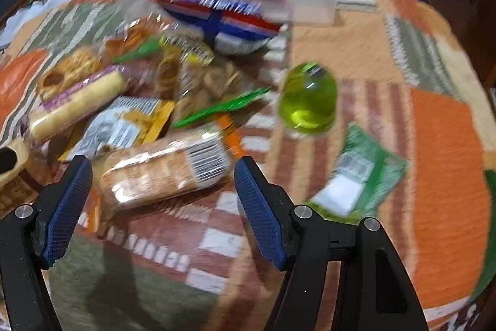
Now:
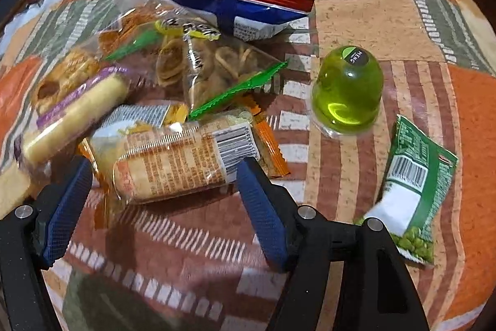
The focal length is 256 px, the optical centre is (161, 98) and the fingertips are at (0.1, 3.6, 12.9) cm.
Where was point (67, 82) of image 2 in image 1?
[72, 75]
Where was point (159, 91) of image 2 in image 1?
[155, 93]
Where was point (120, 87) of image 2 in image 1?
[120, 84]
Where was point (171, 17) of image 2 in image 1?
[172, 37]
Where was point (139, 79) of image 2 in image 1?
[137, 79]
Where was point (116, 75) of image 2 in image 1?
[117, 73]
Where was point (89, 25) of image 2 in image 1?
[94, 27]
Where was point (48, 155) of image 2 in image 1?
[51, 134]
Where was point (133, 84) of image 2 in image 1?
[131, 81]
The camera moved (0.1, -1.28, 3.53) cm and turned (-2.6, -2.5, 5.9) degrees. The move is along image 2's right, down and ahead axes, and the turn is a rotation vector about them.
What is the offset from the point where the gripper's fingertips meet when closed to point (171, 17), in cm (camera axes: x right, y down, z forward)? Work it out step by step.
Same point in image 1: (172, 37)
Lens distortion: small
Without the rotation = (172, 37) rotated by (2.6, 2.5, -5.9) degrees = (176, 23)
Parallax in y = 23 - 17 = 6 px, too small to triangulate
Depth ≈ 15.6 cm
Right of the camera ≈ 0.6 cm
Down from the camera ≈ -5.1 cm
From the fingertips = (right, down, depth) - fingertips = (0.6, -5.1, 15.6) - (0.1, 3.6, 12.9) = (0.5, -8.7, 2.7) cm
Between the fingers? no
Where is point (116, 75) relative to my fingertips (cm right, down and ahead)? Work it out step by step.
Same point in image 1: (117, 73)
Lens distortion: small
Without the rotation = (117, 73) rotated by (2.6, 2.5, -5.9) degrees = (125, 66)
Parallax in x = 125 - 116 = 9 px, too small to triangulate
Depth ≈ 18.5 cm
Right of the camera = (x - centre x) * depth / focal length = (116 - 161) * 18.5 / 256 = -3.3 cm
Down from the camera = (y - centre y) * depth / focal length = (75 - 98) * 18.5 / 256 = -1.7 cm
From the fingertips = (right, down, depth) - fingertips = (-3.3, -1.7, 18.5) - (0.1, 3.6, 12.9) = (-3.4, -5.3, 5.6) cm
Between the fingers? no
